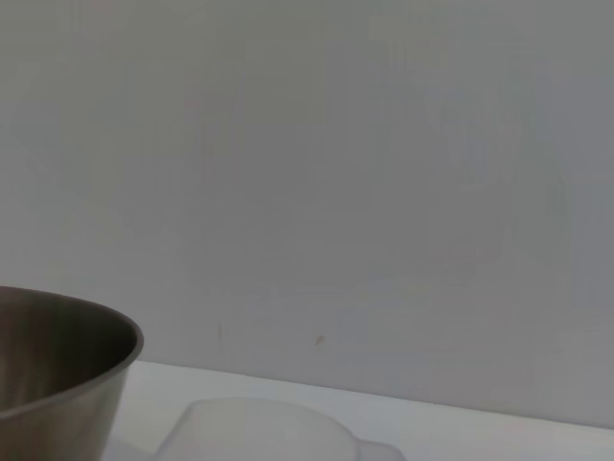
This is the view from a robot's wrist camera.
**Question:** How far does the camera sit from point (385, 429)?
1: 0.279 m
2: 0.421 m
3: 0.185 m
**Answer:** 2

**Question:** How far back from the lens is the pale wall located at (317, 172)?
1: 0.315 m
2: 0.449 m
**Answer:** 2

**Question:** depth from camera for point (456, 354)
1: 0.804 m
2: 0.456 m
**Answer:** 2

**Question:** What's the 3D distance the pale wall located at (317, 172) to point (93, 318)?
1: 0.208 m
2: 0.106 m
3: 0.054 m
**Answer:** 1

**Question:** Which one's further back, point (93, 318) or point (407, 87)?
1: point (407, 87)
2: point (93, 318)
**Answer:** 1

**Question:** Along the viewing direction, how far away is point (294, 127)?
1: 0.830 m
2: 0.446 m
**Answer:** 2

